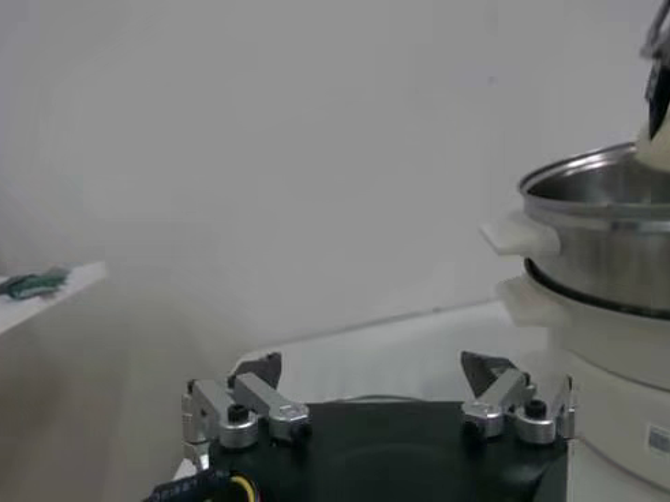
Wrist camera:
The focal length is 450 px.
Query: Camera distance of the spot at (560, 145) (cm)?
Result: about 63 centimeters
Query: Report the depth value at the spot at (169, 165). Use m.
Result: about 0.65 meters
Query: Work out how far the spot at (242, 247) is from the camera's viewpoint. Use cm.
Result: about 68 centimeters
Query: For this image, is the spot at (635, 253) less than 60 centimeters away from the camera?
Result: yes
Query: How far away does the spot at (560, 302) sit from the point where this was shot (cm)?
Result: about 33 centimeters
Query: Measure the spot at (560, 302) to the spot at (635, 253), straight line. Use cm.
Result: about 7 centimeters
